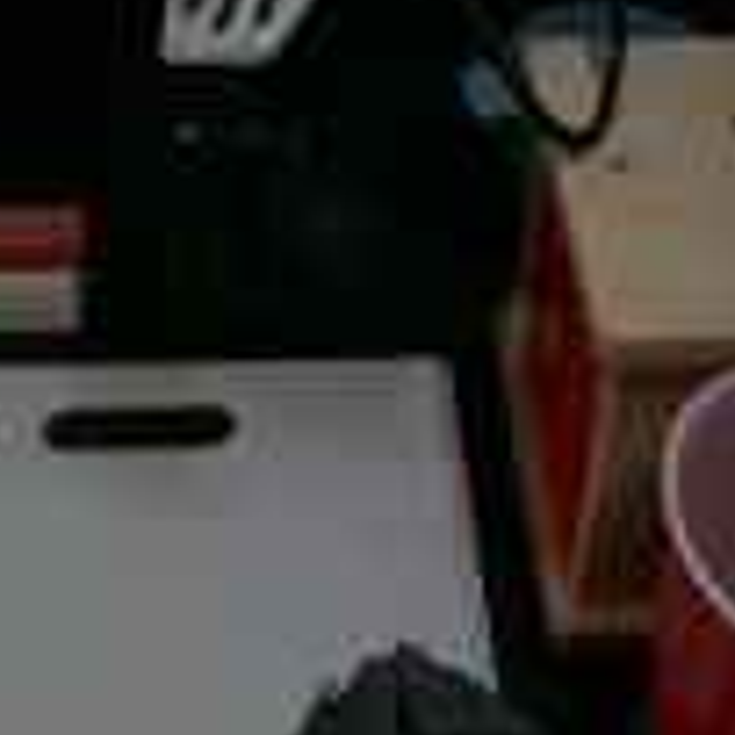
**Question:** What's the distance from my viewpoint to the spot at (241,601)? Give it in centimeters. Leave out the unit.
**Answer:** 44.6

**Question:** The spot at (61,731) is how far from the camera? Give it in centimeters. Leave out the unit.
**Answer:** 40.0

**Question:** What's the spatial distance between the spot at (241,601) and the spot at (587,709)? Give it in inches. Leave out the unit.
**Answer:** 5.4

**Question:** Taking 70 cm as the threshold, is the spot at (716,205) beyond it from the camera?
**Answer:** No.

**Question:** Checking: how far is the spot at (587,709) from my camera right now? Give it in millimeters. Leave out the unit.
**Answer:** 423

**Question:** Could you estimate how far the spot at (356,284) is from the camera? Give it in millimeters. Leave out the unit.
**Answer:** 587

